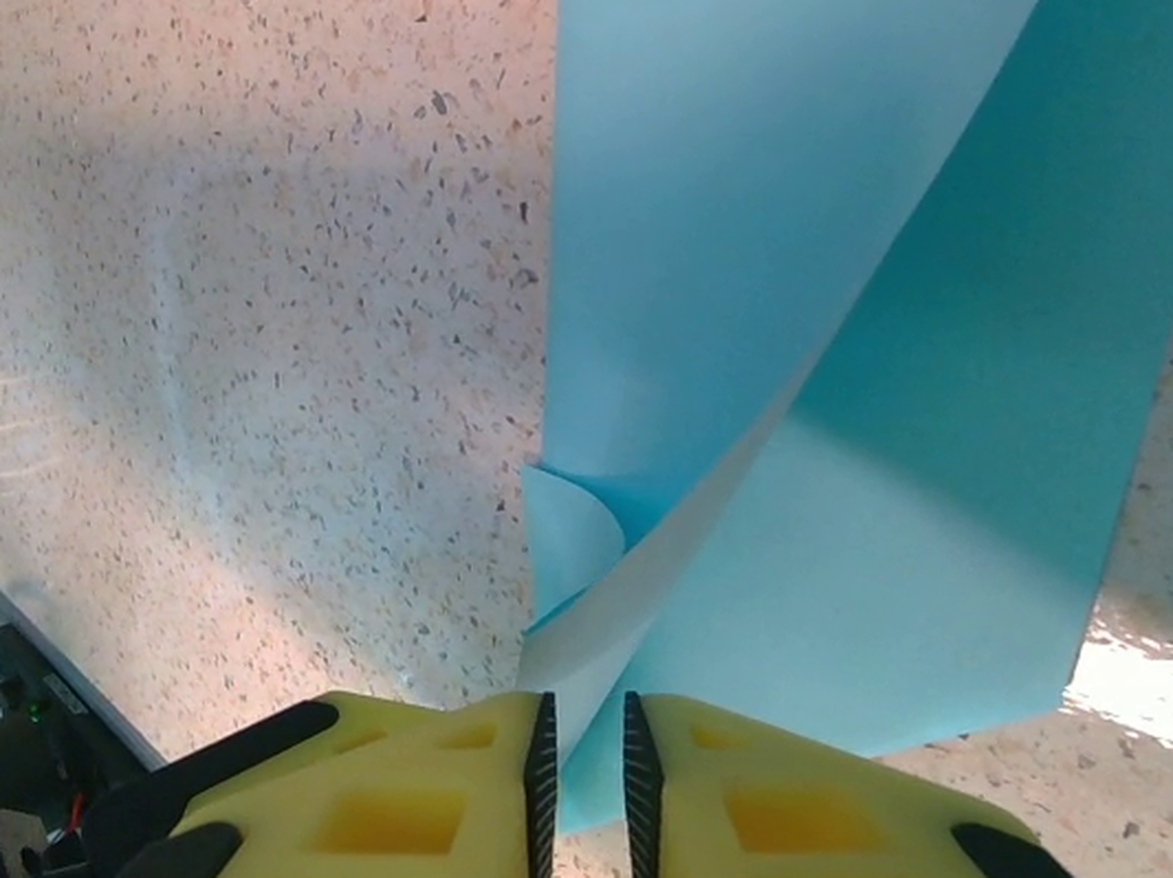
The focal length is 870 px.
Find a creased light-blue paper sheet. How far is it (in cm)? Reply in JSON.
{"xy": [850, 557], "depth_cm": 12.7}
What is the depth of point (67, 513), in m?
0.378
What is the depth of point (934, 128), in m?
0.107
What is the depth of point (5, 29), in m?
0.305
